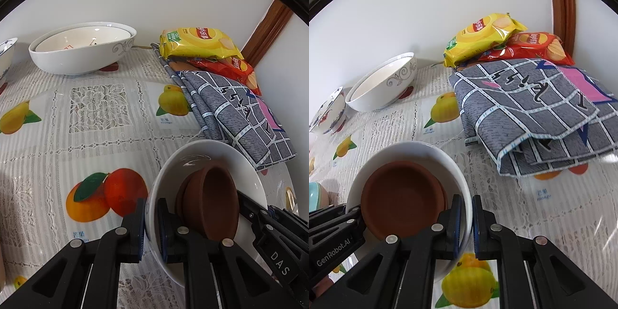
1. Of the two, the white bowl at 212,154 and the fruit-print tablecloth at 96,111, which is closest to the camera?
the white bowl
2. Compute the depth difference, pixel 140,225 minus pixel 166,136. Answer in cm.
approximately -10.5 cm
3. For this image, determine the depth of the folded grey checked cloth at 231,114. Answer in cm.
approximately 16.7 cm
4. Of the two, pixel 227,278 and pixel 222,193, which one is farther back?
pixel 222,193
